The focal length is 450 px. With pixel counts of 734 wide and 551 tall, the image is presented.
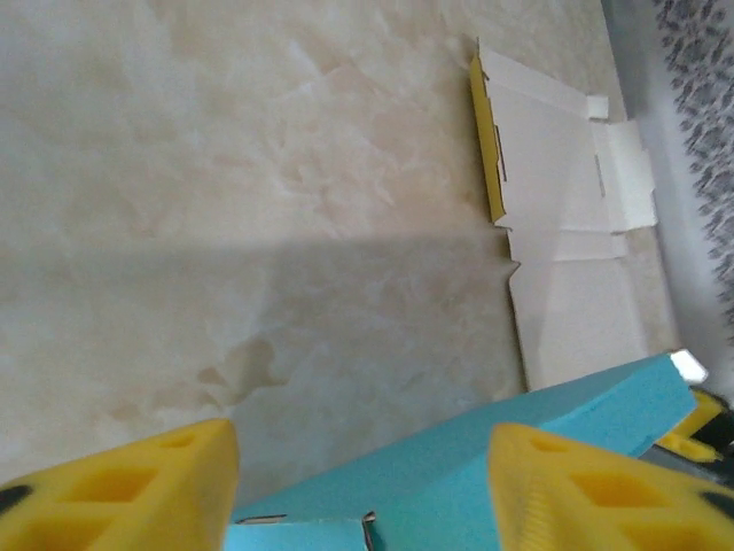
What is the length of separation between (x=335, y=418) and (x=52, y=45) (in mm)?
216

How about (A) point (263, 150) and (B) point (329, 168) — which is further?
(B) point (329, 168)

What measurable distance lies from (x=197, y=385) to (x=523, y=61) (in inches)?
16.61

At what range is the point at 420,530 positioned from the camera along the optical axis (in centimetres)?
10.2

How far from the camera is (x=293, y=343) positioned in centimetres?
23.5

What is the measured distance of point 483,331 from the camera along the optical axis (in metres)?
0.334

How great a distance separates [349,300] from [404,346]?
0.164ft

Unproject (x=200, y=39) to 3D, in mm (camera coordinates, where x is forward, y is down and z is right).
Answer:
(229, -122, -81)

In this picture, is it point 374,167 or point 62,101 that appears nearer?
point 62,101

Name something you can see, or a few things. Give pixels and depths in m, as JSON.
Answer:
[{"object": "teal wall", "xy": [459, 482], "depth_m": 0.114}]

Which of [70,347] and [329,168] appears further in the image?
[329,168]

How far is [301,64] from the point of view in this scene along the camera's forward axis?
10.49 inches

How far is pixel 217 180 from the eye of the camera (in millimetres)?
223

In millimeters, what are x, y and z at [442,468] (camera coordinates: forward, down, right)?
(127, 54, 23)

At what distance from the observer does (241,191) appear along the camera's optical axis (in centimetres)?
23.0

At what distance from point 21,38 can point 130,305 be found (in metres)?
0.116

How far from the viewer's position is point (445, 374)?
0.302 metres

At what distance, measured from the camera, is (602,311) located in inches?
18.01
